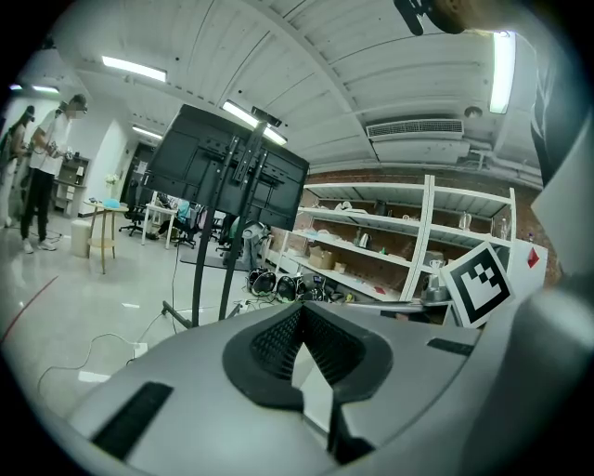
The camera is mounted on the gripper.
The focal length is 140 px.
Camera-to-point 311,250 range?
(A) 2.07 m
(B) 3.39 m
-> (A) 2.07 m
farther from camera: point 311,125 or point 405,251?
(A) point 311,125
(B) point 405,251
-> (A) point 311,125
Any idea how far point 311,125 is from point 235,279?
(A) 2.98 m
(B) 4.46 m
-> (A) 2.98 m
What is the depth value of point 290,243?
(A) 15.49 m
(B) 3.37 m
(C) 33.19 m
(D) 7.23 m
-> (B) 3.37 m
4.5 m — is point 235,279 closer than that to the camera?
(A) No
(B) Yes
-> (B) Yes
